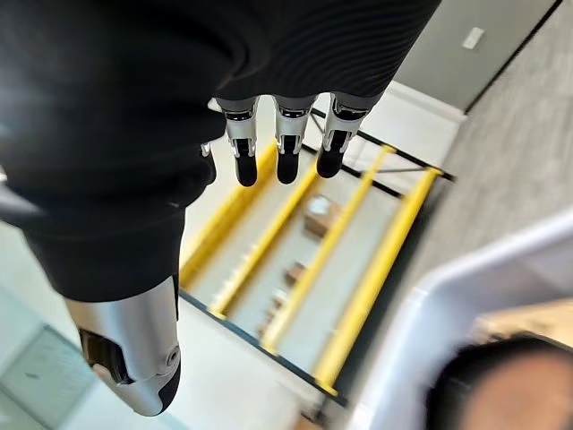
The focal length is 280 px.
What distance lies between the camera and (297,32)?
6.1 cm

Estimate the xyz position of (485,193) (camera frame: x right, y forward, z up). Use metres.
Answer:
(0.925, 1.234, 0.151)

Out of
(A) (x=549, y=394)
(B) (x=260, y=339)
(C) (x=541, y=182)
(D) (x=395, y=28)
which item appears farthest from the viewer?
(B) (x=260, y=339)

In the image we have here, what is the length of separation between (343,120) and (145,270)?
0.109 m

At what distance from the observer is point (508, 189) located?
1.104 meters

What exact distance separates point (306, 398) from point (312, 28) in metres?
1.619

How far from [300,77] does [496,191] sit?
1433 mm

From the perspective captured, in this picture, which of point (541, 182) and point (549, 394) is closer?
point (549, 394)

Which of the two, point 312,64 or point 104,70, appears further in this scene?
point 312,64

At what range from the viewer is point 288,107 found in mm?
128

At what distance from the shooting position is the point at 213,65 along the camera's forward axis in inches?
2.01

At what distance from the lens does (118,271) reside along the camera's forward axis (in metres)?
0.063

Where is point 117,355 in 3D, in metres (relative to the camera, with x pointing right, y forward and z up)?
(-0.040, 0.073, -0.033)

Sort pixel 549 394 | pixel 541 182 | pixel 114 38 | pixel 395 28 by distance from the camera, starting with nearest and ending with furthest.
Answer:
pixel 114 38 → pixel 395 28 → pixel 549 394 → pixel 541 182

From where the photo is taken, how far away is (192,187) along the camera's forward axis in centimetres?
6.2

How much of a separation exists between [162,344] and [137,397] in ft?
0.062

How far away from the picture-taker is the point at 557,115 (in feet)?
3.449

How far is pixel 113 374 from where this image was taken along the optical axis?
0.076 m

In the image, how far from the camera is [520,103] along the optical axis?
4.551 ft

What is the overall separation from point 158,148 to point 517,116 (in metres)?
1.828

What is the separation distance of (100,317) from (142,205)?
1.25 inches

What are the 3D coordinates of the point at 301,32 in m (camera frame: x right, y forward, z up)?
(0.006, 0.061, 0.042)

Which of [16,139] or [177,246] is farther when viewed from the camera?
[177,246]
